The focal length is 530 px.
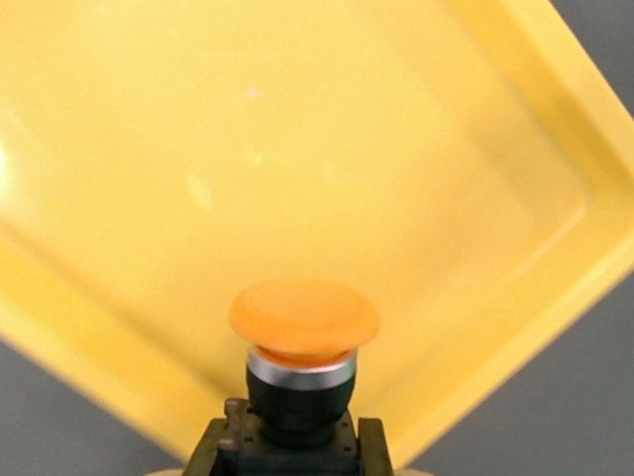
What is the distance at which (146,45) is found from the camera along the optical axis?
0.23 m

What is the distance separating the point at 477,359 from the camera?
0.27 meters

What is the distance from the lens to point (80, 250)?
25.3cm

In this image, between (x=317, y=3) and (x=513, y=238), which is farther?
(x=513, y=238)

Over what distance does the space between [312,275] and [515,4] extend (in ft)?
0.49

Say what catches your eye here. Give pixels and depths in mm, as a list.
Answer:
- orange button [303,350]: 123 mm

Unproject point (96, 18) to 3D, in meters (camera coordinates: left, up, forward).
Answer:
(0.093, 0.092, 0.226)

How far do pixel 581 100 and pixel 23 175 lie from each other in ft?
0.83

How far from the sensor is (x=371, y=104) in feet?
0.81

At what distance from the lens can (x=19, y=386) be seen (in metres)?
0.28

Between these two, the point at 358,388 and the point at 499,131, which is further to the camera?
the point at 358,388

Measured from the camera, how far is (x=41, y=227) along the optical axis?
0.25 metres

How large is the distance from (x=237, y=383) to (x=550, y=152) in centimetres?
20.3

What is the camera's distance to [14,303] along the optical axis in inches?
9.10

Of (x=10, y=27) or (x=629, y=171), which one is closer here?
(x=10, y=27)

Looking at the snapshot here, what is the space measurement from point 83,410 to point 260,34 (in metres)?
0.22

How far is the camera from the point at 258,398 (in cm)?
13.3

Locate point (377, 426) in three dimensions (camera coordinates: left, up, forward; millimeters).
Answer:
(-18, -55, 150)
